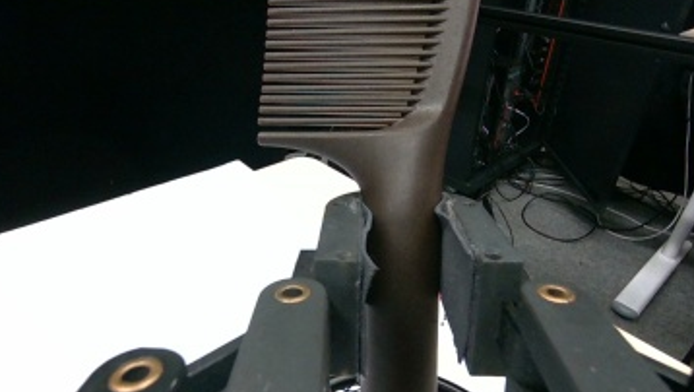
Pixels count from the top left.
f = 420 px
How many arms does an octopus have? Eight
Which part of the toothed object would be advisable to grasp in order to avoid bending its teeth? Its smooth handle
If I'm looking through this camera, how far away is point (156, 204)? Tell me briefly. From where the picture was taken, point (156, 204) is about 0.413 m away.
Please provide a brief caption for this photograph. Comb upright between gripper jaws
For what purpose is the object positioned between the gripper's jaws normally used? Combing or detangling hair
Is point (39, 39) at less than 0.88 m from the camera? yes
